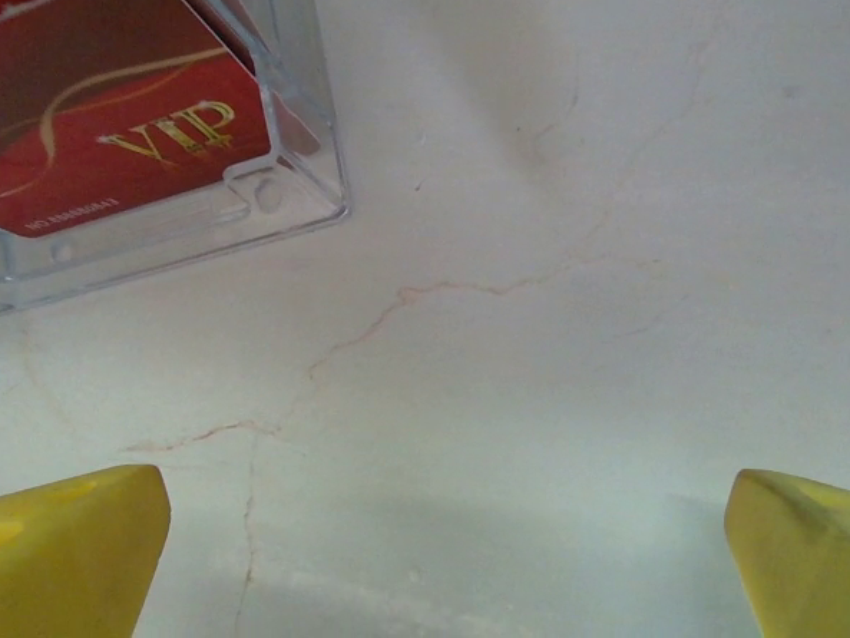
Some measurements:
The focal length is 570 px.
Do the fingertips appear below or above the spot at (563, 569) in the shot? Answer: above
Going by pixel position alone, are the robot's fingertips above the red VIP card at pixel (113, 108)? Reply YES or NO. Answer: NO
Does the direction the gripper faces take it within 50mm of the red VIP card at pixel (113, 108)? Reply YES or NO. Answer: NO
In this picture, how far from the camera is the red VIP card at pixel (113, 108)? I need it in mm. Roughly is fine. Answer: approx. 107mm
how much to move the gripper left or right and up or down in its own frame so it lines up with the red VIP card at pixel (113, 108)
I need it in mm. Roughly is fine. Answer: left 64mm; up 56mm
